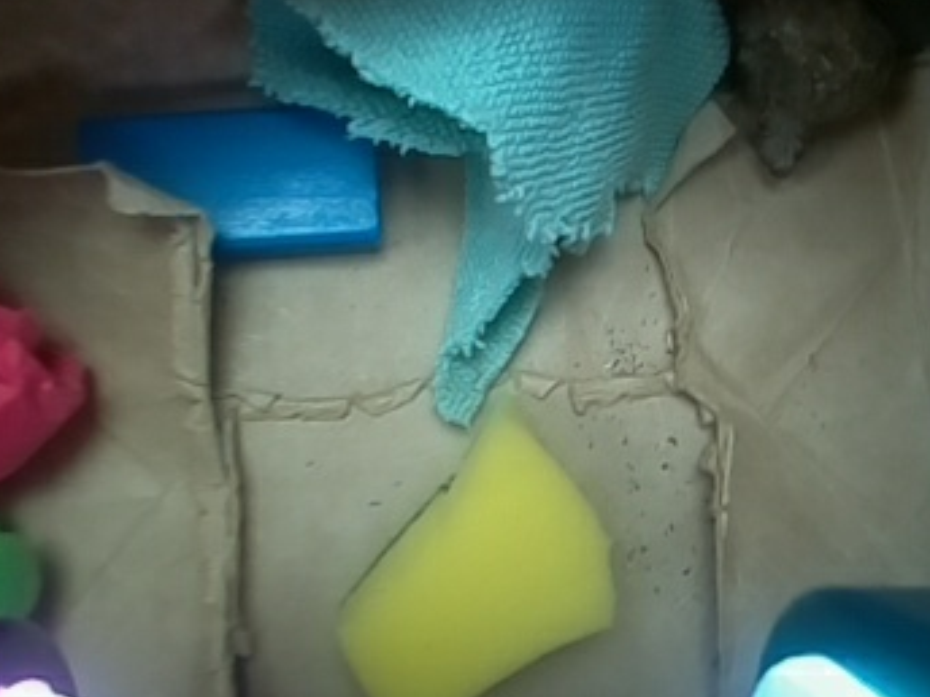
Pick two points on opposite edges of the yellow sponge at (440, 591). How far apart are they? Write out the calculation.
True span ≈ 5.3 cm
Edge pixels: (345, 655), (583, 497)
Apparent span = √((583 − 345)² + (655 − 497)²) = 286 px
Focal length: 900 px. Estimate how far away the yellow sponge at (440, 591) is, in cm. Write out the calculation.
Distance = focal length × true span ÷ apparent span = 900 × 5.3 ÷ 286 = 16.7 cm
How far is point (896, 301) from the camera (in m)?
0.19
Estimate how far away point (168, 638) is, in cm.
18.4
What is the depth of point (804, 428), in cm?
19.1
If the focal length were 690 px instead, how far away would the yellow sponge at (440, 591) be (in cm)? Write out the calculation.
Distance = focal length × true span ÷ apparent span = 690 × 5.3 ÷ 286 = 12.8 cm
